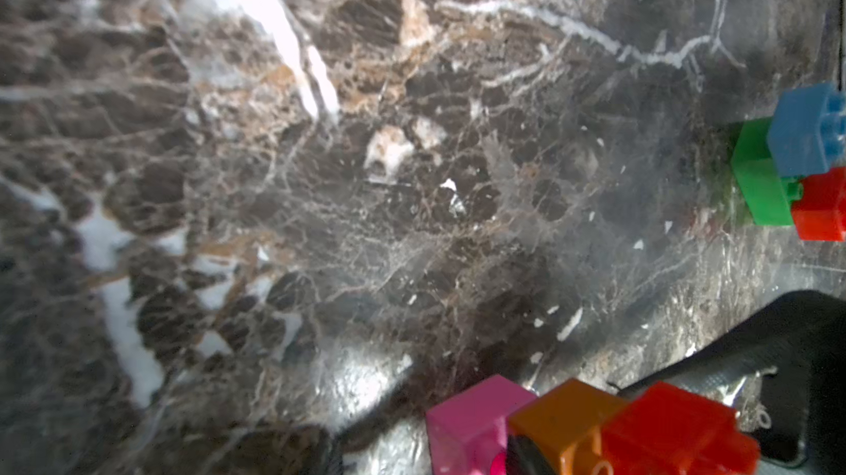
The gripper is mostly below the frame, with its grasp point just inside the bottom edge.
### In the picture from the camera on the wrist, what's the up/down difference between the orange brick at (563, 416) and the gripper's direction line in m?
Up: 0.007 m

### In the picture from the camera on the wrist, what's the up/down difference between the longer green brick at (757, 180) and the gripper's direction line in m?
Up: 0.030 m

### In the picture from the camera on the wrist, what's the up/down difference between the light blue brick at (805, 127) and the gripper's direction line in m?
Up: 0.062 m

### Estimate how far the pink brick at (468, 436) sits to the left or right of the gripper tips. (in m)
Right: 0.014 m

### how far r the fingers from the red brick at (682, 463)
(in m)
About 0.064 m

